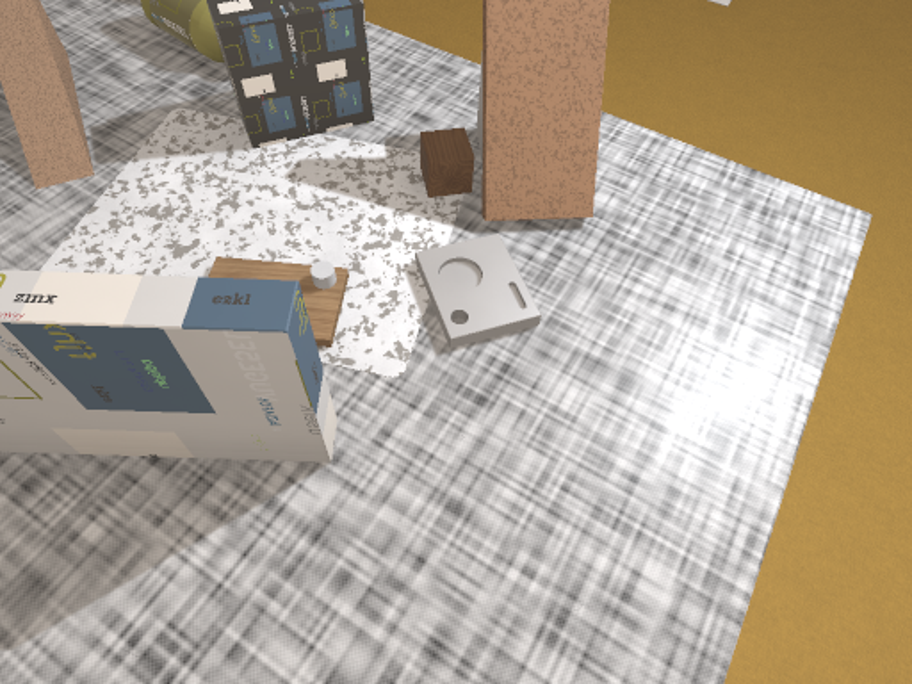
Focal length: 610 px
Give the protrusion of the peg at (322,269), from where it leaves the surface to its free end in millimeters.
12
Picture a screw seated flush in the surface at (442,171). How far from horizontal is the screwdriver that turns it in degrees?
0
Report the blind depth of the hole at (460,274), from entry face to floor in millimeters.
5
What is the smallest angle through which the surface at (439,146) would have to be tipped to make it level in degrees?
0
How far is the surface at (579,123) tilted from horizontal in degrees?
58
